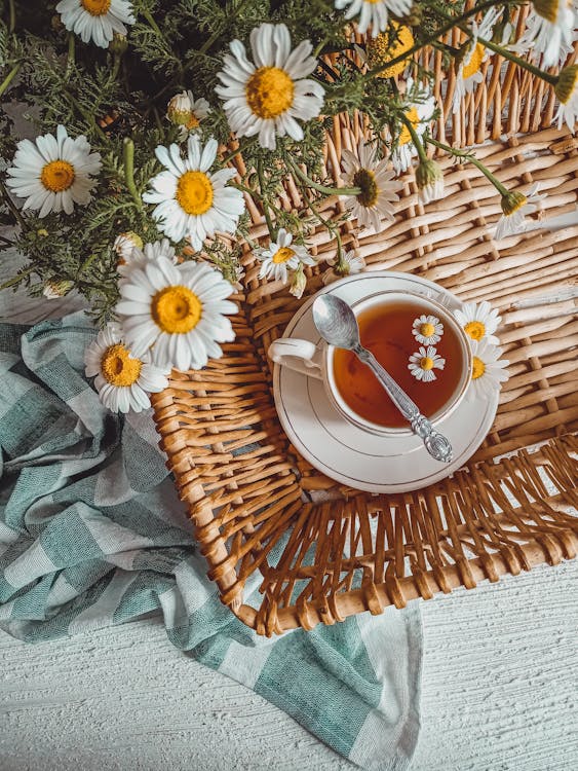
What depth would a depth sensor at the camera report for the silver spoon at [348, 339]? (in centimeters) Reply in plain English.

63.3 cm from the camera.

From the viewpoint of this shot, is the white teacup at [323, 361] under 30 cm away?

no

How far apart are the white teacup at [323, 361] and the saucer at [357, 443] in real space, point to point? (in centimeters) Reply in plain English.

6.2 cm or so.

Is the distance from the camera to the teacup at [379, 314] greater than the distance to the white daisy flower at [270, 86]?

yes

